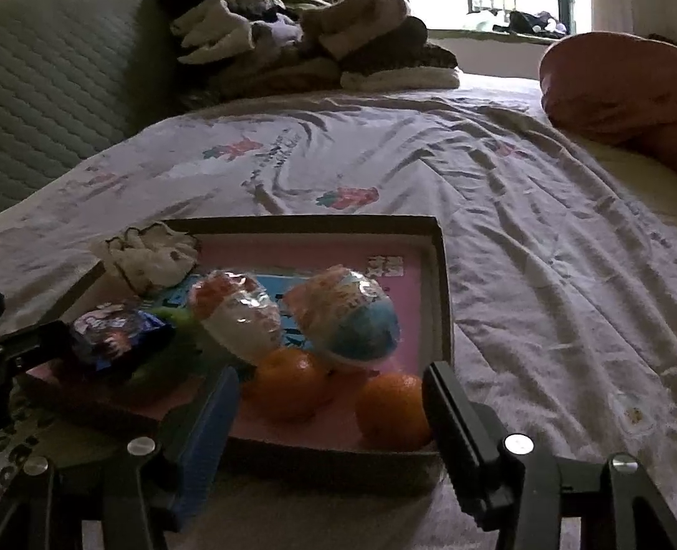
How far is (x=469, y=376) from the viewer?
0.691ft

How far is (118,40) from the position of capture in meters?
0.929

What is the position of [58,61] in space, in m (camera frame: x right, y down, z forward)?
(-0.764, -0.582, 0.713)

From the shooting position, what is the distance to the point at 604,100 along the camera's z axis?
55.9 centimetres

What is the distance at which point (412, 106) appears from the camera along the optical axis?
76.5cm

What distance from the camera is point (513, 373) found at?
0.207 meters

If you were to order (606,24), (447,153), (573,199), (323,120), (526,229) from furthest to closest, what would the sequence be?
(606,24) > (323,120) > (447,153) > (573,199) > (526,229)

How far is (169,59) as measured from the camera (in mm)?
1164

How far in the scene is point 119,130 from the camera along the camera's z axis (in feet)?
3.212

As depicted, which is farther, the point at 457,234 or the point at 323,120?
the point at 323,120

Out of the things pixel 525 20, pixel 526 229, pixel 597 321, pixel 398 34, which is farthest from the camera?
pixel 525 20

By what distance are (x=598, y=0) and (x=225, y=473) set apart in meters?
3.085

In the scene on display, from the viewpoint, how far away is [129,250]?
0.948 ft

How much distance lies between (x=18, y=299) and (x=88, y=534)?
30.4 cm

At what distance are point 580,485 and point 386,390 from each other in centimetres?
10.7

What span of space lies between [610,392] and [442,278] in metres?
0.138

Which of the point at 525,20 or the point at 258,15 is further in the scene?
the point at 525,20

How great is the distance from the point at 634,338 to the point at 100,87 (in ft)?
4.246

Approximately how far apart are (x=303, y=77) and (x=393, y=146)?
0.781 metres

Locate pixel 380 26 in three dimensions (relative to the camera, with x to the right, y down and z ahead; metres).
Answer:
(0.134, -0.774, 1.011)

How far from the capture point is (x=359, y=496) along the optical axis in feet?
0.522

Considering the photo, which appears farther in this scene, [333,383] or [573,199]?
[573,199]

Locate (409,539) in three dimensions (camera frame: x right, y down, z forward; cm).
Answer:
(3.1, 11.6, 13.7)
